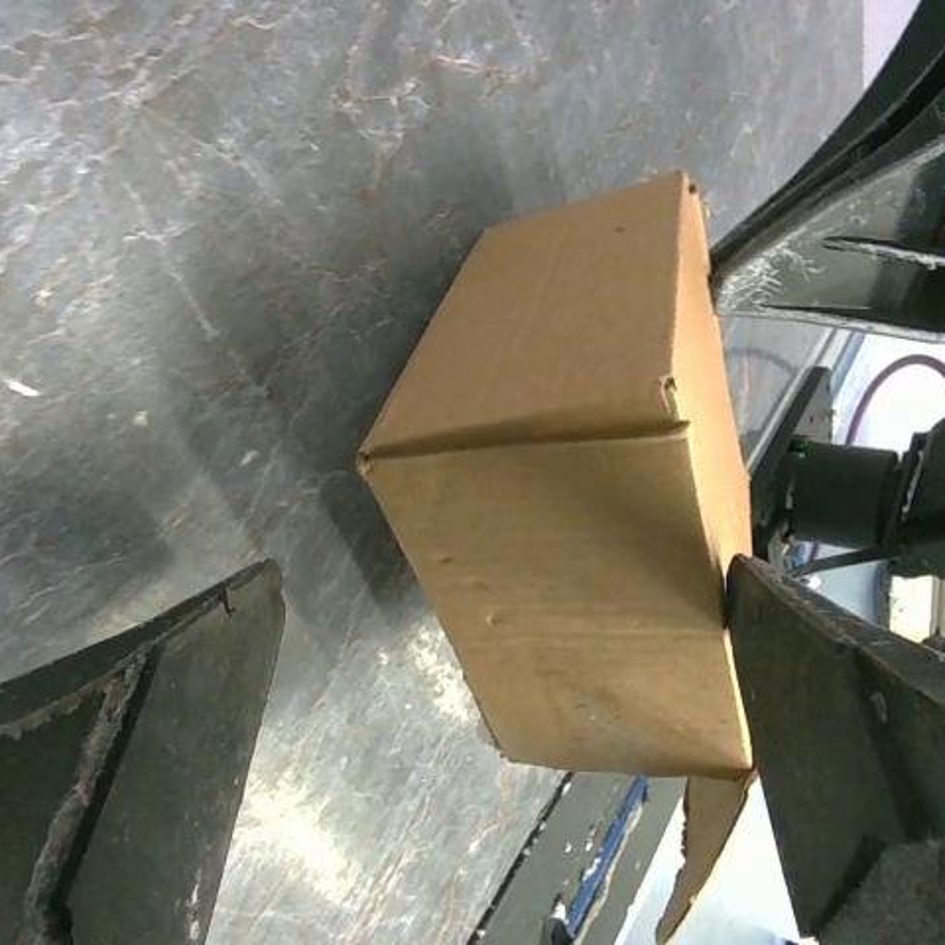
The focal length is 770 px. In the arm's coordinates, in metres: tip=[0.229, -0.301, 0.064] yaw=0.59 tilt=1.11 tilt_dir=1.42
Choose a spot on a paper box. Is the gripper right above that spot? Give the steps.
Paper box: at (554, 471)
Where the gripper would land: (473, 569)
Gap right in the picture ≈ -0.004 m
Gap up in the picture ≈ 0.022 m
Picture right, in the arm's axes = (cos(yaw), sin(yaw)) = (cos(0.59), sin(0.59)) = (0.831, 0.556)
Picture up, in the arm's axes = (-sin(yaw), cos(yaw)) = (-0.556, 0.831)
Move = gap right × picture right + gap up × picture up = -0.004 × (0.831, 0.556) + 0.022 × (-0.556, 0.831) = (-0.016, 0.016) m
New position = tip + move = (0.229, -0.301) + (-0.016, 0.016) = (0.213, -0.285) m
Distance to move = √((-0.016)² + 0.016²) = 0.023 m
Lined up (within 0.02 m)? 0.023 ≥ 0.02, so no
